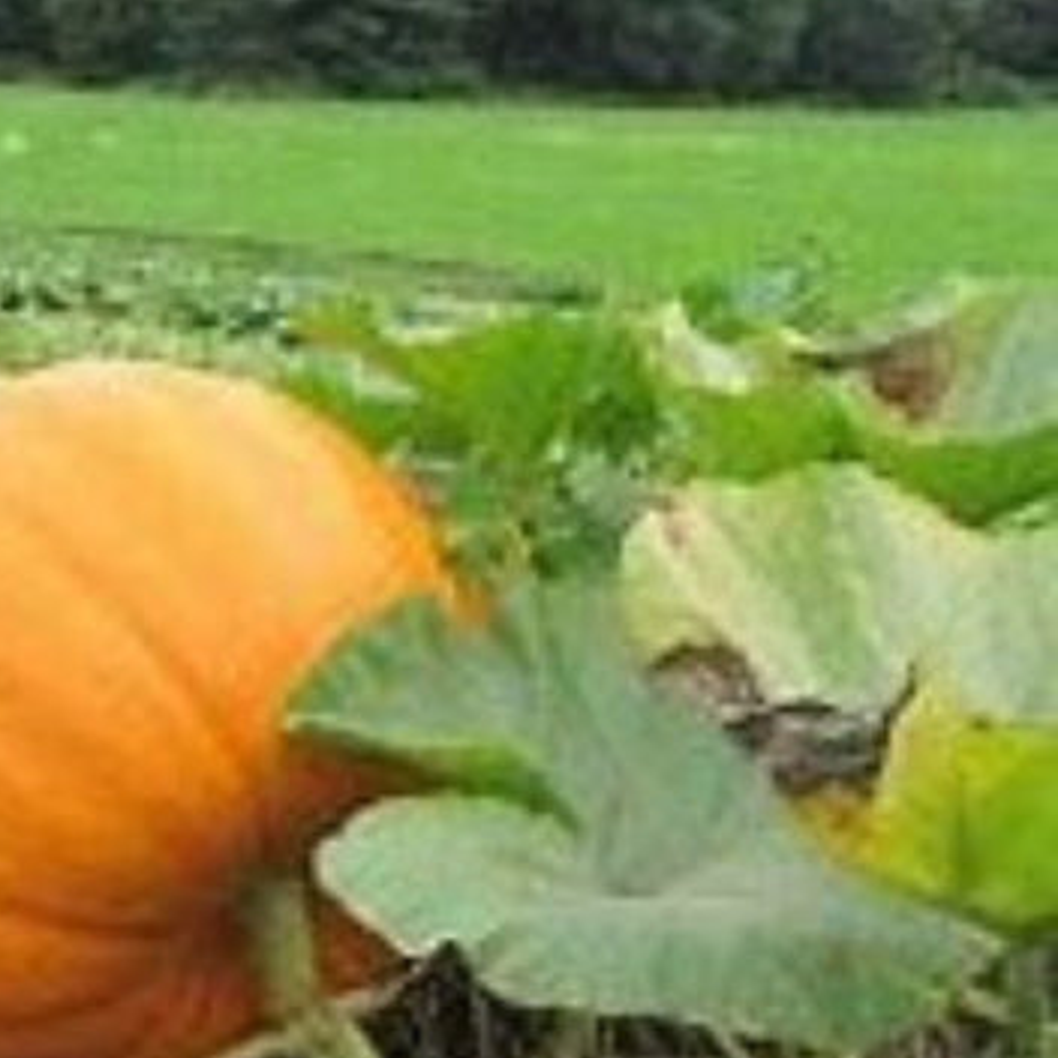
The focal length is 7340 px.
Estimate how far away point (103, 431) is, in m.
3.137
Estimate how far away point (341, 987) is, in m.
3.095
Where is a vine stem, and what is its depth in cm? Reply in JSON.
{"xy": [362, 1056], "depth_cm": 302.3}
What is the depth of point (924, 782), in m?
2.612
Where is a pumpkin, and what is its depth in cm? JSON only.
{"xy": [46, 728], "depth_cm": 303.2}
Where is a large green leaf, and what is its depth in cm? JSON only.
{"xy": [605, 837], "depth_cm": 276.1}
